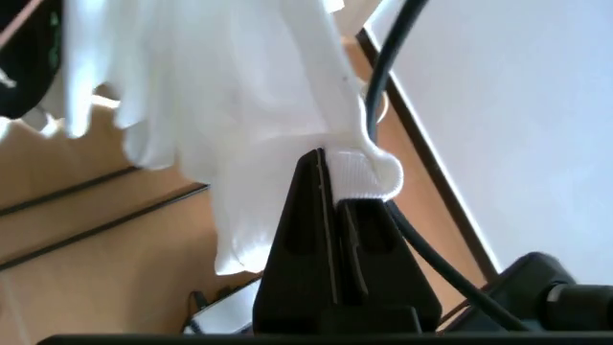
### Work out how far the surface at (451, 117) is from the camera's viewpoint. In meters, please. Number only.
1.388

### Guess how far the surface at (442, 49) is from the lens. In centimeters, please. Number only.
129.4

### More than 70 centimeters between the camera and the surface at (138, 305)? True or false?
True.

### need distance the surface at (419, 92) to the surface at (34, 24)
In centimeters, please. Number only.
139.0

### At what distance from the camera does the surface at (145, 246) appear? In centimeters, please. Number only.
110.6

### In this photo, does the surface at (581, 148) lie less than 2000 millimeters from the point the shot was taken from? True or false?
True.

